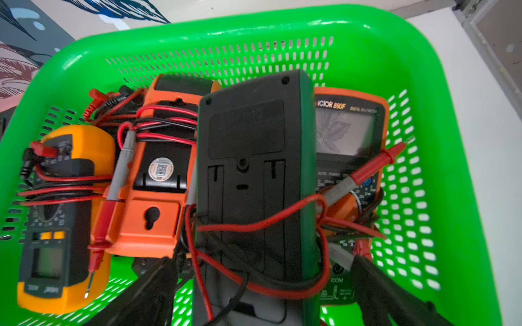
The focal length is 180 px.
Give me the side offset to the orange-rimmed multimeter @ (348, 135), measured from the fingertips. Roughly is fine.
7 centimetres right.
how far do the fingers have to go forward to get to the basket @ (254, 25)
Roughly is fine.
13 centimetres.
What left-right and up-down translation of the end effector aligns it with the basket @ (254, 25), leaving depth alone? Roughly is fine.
1 centimetre left, 12 centimetres up.
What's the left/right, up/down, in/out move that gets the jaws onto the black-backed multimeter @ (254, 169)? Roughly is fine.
1 centimetre left, 3 centimetres up, 4 centimetres forward.
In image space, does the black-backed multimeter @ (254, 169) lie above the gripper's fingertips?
Yes.
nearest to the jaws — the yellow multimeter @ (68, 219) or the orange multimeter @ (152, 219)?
The orange multimeter.
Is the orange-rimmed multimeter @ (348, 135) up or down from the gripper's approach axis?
Shift up.
